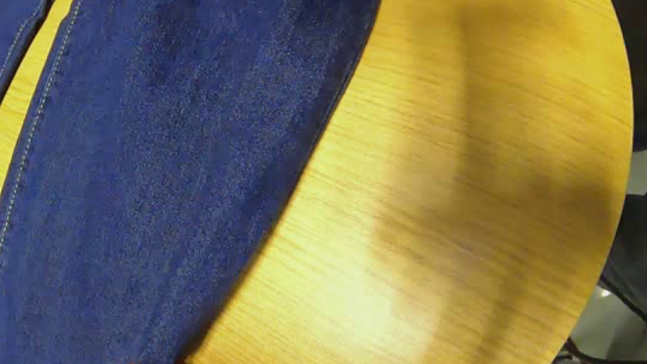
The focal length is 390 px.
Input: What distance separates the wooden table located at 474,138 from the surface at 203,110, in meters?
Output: About 0.100 m apart.
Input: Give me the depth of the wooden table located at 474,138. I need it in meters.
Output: Approximately 0.118 m.
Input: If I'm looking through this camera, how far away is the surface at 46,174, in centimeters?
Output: The depth is 16.7 cm.
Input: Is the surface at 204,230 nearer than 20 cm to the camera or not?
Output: yes
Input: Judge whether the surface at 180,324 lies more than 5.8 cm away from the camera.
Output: yes
